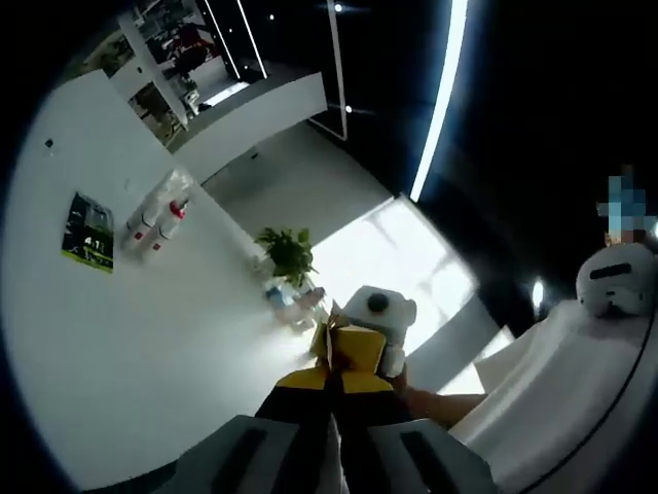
Distance of point (463, 250) from camera < 100 cm?
A: No
B: Yes
A: No
how far is it point (330, 100) to point (497, 230)
A: 200 cm
B: 94 cm
C: 137 cm
D: 291 cm
D: 291 cm
Would you say point (429, 169) or point (225, 248) is farther from the camera?
A: point (429, 169)
B: point (225, 248)
A: point (429, 169)
Tell me: point (382, 389) or point (434, 357), which is nearer the camera?
A: point (382, 389)
B: point (434, 357)
A: point (382, 389)
Estimate the camera's range to point (330, 100).
A: 126 cm
B: 63 cm
C: 31 cm
D: 254 cm
D: 254 cm
Give me the depth of point (497, 230).
A: 202 cm
B: 325 cm
C: 126 cm
A: 202 cm
